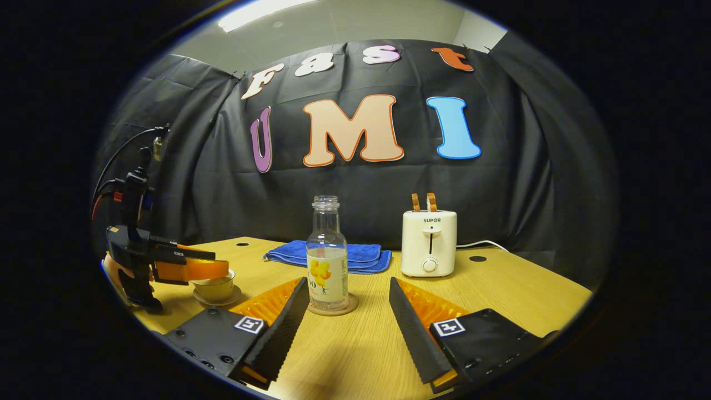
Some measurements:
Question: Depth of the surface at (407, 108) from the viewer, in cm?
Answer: Roughly 52.3 cm from the viewpoint.

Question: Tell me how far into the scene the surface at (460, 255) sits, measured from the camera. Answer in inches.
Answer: Roughly 17.2 in.

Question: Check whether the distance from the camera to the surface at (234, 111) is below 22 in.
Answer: No

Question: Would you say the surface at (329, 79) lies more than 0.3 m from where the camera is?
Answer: Yes

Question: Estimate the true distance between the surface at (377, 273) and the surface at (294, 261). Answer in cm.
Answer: Roughly 22.2 cm.

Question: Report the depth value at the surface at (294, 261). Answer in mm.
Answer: Around 431 mm.

